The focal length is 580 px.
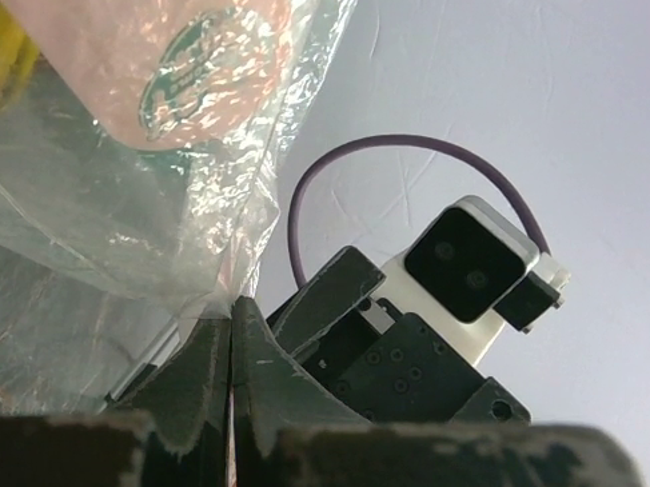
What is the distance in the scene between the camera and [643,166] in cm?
73.8

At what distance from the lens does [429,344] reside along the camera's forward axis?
0.785 feet

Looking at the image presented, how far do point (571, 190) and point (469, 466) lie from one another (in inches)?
30.17

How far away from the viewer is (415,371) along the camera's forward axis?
0.233 meters

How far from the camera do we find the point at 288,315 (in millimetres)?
228

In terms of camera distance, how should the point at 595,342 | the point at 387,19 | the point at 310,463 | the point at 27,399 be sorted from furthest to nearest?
the point at 595,342 → the point at 387,19 → the point at 27,399 → the point at 310,463

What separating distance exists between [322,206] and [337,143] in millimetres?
80

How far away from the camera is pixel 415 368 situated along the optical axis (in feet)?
0.765

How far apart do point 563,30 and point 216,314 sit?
2.311 ft

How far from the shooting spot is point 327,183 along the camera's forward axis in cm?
73.2

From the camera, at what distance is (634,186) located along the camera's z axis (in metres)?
0.741

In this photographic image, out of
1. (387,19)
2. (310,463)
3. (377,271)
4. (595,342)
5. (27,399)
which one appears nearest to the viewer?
(310,463)

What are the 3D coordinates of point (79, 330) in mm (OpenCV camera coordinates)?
(-149, 53, 333)

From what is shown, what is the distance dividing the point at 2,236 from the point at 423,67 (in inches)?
23.39

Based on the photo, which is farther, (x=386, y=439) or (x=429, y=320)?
(x=429, y=320)

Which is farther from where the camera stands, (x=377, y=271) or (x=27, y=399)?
(x=27, y=399)

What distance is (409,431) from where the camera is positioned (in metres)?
0.035

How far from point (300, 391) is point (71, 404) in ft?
1.024

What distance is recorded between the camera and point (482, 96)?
72.1cm

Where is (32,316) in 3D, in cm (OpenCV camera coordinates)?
(-14.4, 3.6, 26.6)

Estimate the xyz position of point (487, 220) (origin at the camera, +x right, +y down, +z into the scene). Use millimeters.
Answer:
(66, -9, 252)

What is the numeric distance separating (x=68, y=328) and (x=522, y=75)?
1.985 ft

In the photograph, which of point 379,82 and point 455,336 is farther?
point 379,82
